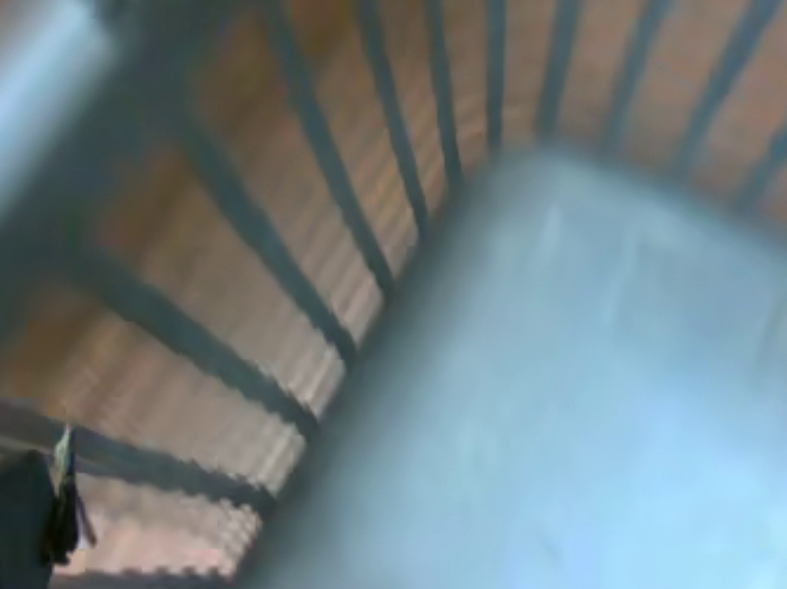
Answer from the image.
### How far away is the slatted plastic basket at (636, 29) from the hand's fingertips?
27 cm

